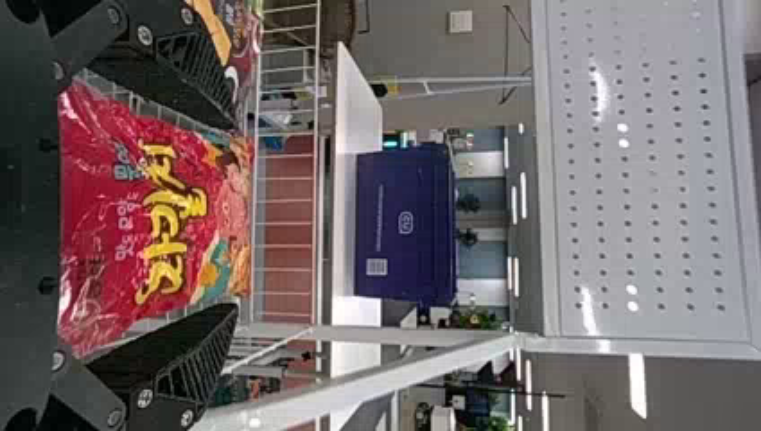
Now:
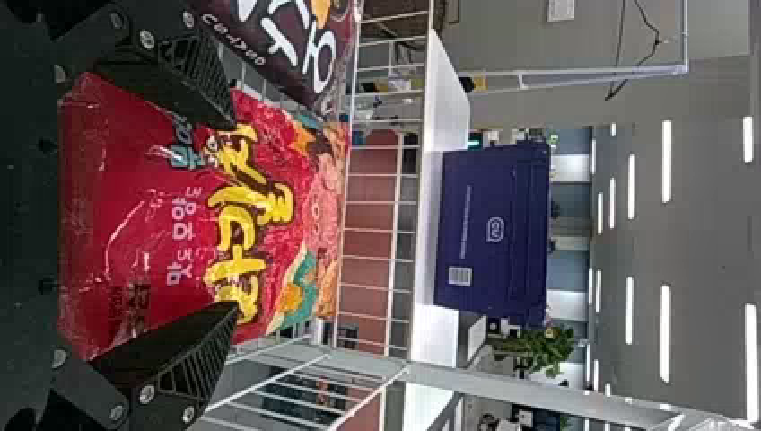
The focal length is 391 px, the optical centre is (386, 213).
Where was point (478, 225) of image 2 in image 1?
[390, 219]
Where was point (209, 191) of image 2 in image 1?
[143, 195]
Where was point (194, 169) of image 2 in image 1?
[132, 180]
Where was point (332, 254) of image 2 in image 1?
[242, 241]
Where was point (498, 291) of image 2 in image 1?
[410, 278]
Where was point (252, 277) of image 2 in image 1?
[177, 256]
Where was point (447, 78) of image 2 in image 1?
[357, 86]
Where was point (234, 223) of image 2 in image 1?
[162, 217]
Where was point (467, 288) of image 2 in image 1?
[384, 277]
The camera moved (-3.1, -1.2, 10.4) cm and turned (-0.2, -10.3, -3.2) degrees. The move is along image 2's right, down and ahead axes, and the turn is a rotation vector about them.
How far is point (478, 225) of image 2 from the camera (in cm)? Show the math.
Same point in image 1: (390, 219)
Lens distortion: small
Without the rotation = (390, 219) rotated by (0.2, 10.3, 3.2) degrees = (461, 220)
Parallax in x = 461 - 478 = -17 px
Pixels from centre = 461 - 386 = 75 px
Depth = (focal length × move right - pixels from centre × move ahead) / parallax = (391 × (-3.1) - 75 × 10.4) / (-17) = (-1212.1 - 780) / (-17) = -1992.1 / (-17) = 117.2 cm
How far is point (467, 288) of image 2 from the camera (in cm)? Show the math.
Same point in image 1: (384, 277)
Lens distortion: small
Without the rotation = (384, 277) rotated by (0.2, 10.3, 3.2) degrees = (451, 278)
Parallax in x = 451 - 467 = -16 px
Pixels from centre = 451 - 386 = 65 px
Depth = (focal length × move right - pixels from centre × move ahead) / parallax = (391 × (-3.1) - 65 × 10.4) / (-16) = (-1212.1 - 676) / (-16) = -1888.1 / (-16) = 118.0 cm
